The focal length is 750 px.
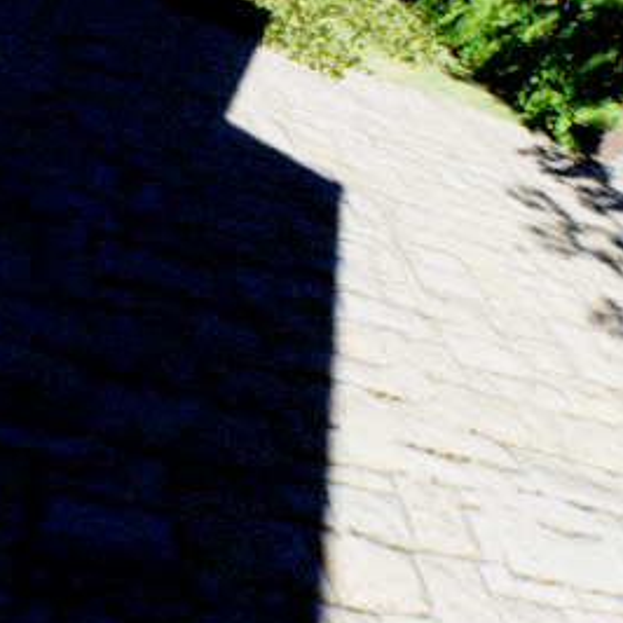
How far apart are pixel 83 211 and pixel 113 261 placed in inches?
16.9

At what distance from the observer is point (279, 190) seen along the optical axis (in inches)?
213

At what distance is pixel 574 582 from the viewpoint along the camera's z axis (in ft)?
12.3

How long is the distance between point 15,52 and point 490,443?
4132 millimetres

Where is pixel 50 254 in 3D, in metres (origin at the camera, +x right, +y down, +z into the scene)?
(-1.32, -0.28, 3.62)

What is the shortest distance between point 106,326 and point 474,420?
2.02 metres

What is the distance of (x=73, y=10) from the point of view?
6.43 metres

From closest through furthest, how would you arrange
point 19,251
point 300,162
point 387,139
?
point 19,251, point 300,162, point 387,139

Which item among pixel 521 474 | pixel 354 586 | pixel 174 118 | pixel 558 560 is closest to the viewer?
pixel 354 586

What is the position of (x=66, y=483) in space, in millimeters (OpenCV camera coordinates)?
(-894, 616, 2727)

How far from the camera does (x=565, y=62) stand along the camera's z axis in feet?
31.0

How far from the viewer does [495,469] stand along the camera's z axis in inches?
161

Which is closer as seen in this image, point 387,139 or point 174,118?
point 174,118

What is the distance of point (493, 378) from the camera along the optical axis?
4772 mm

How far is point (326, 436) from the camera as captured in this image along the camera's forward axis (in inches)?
144

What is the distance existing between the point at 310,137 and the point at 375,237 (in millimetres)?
1466

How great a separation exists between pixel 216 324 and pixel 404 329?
1.31 metres

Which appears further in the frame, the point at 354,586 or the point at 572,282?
the point at 572,282

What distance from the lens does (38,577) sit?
7.96 ft

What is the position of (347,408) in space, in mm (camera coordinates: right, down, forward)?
(138, 440, 3883)

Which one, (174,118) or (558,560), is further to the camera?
(174,118)

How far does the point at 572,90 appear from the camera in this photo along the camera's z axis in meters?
9.44

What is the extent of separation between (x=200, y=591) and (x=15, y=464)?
0.77 metres
